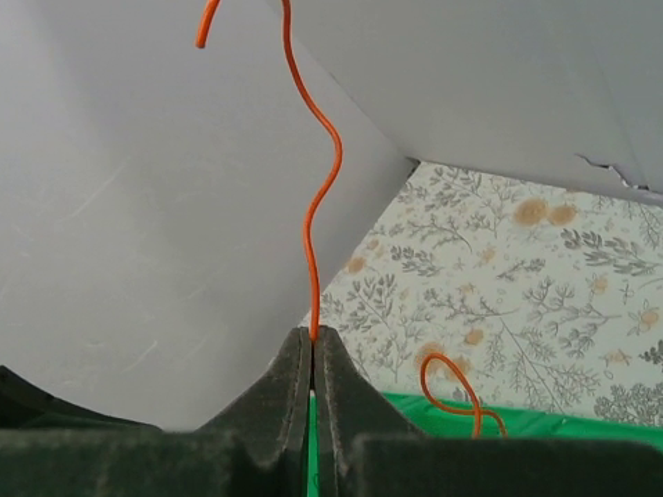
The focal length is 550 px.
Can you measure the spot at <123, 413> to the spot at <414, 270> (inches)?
~17.8 inches
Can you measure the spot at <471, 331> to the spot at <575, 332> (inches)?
~4.4 inches
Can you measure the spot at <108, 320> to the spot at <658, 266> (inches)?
~25.0 inches
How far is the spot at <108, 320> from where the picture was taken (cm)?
Depth: 71.3 centimeters.
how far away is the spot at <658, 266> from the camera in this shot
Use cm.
48.6 centimeters.
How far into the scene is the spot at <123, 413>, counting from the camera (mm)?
The spot at <123, 413> sits about 754 millimeters away.
